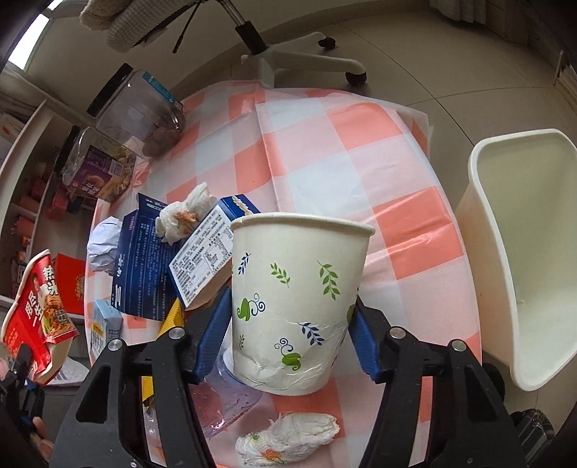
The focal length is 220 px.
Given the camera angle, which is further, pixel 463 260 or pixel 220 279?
pixel 220 279

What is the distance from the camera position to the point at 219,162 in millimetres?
235

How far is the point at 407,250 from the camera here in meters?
0.138

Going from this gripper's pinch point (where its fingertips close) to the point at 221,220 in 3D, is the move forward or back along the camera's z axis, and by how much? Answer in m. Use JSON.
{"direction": "forward", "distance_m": 0.053}

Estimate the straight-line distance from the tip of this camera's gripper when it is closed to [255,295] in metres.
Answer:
0.045

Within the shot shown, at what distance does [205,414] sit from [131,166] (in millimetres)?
431

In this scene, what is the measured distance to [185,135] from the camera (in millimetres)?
287

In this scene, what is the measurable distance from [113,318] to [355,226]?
334 millimetres

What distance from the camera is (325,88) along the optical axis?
1.839ft

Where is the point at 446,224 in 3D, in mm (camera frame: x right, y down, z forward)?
(113, -8, 130)

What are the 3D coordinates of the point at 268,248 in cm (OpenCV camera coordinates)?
(-0.8, 0.5, 8.7)

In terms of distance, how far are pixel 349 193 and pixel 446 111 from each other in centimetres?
52.9

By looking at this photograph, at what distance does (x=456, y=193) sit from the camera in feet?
1.175

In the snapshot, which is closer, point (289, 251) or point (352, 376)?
point (289, 251)

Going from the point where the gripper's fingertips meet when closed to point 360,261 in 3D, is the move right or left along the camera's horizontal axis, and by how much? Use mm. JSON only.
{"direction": "right", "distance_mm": 30}

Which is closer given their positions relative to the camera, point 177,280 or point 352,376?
point 352,376

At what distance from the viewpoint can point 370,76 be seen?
51.8 cm

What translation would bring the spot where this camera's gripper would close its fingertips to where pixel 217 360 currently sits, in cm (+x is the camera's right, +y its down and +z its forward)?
(-5.0, 4.9, 0.0)

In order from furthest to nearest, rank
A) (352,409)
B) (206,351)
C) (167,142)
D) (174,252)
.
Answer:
(167,142) → (174,252) → (352,409) → (206,351)

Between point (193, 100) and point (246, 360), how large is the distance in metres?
0.419

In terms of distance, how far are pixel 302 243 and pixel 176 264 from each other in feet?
0.515

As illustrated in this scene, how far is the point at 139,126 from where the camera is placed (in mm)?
246

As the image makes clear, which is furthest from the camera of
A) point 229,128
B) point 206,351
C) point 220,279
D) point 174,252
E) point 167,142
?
point 167,142

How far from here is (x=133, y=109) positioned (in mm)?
217

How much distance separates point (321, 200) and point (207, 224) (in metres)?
0.100

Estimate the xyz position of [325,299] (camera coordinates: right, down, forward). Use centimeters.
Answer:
(1.5, 2.5, 8.4)

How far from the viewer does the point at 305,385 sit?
0.083 m
